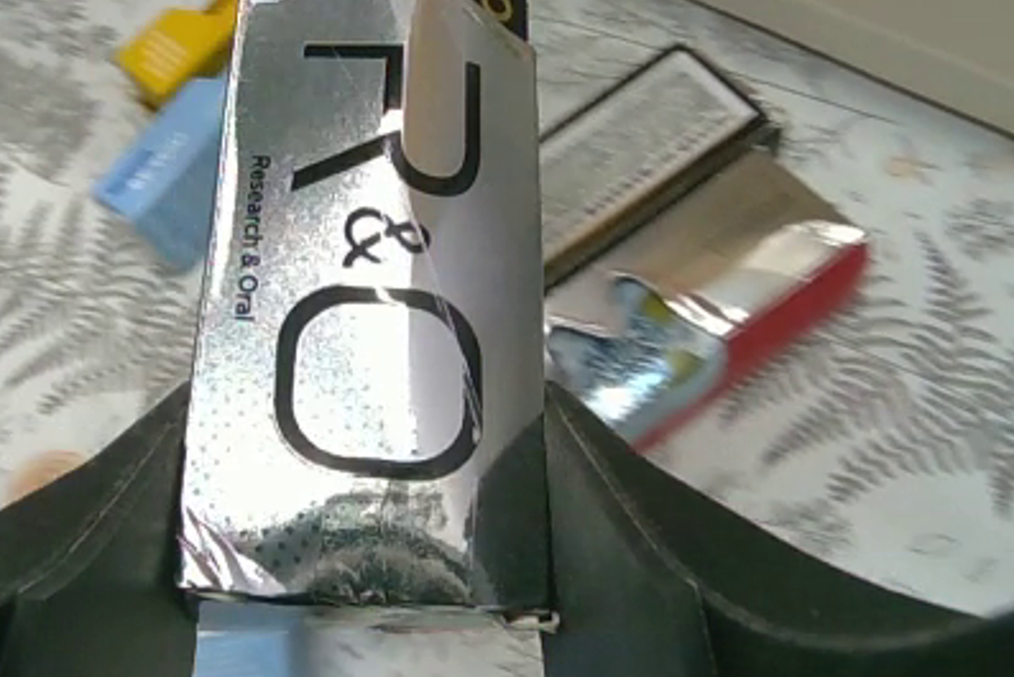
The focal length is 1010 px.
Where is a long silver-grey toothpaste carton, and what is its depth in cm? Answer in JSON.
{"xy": [366, 443], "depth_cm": 11.9}
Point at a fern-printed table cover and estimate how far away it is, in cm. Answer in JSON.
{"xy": [979, 443], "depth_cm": 29.9}
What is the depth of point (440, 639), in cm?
31.3
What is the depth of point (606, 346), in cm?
30.1
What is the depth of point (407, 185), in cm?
13.3
